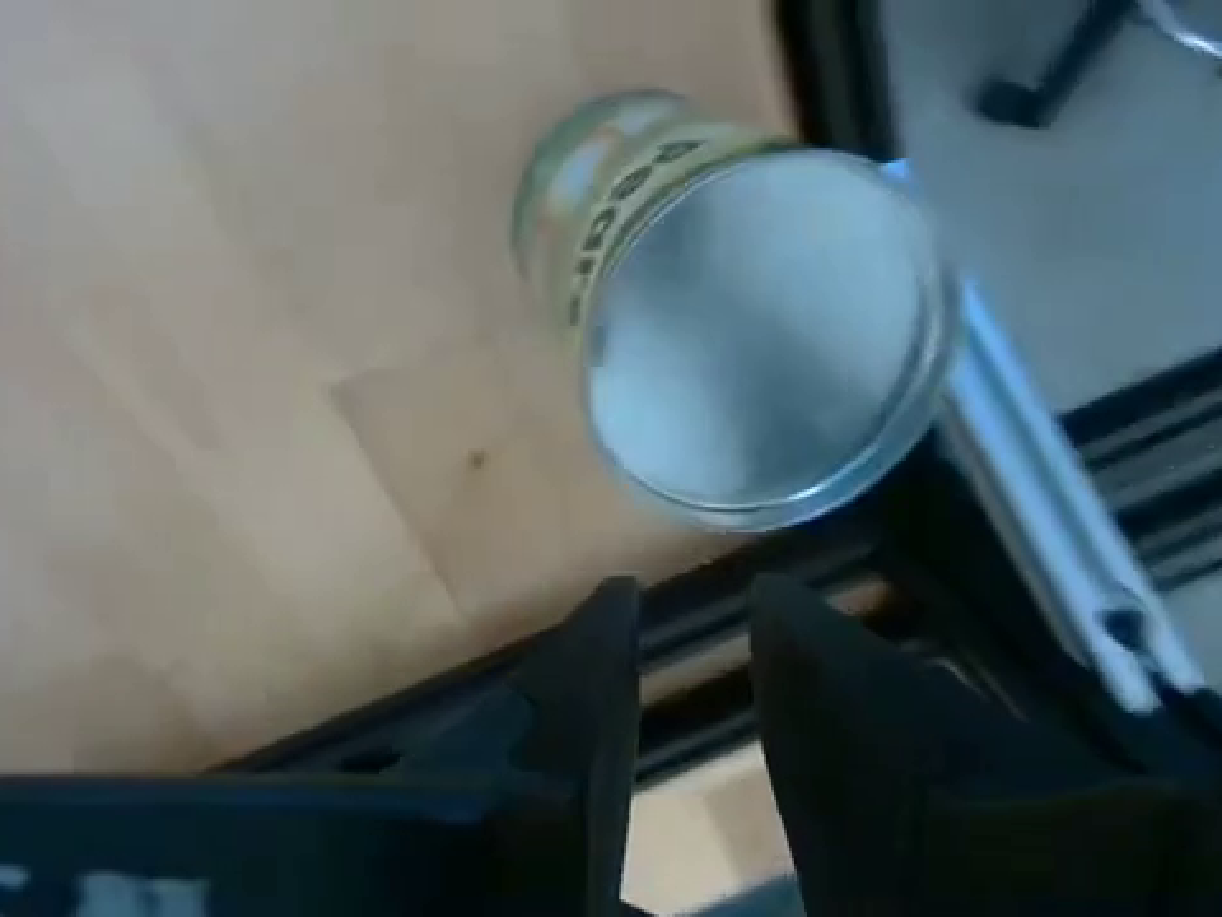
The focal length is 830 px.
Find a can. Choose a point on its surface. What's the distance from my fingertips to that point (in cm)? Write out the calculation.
Where the fingertips would meet: pixel (686, 611), depth ≈ 11.0 cm
Can: pixel (737, 271), depth ≈ 13.0 cm
Ahead = object depth − fingertip depth = 13.0 − 11.0 = 2.0 cm
Right of the fingertips ≈ 1.0 cm
Down from the fingertips ≈ -5.0 cm
Distance = √(ahead² + right² + down²) = √(2.0² + 1.0² + (-5.0)²) = 5.5 cm
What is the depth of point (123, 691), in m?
0.256
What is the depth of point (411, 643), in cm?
27.1
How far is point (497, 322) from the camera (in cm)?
22.5
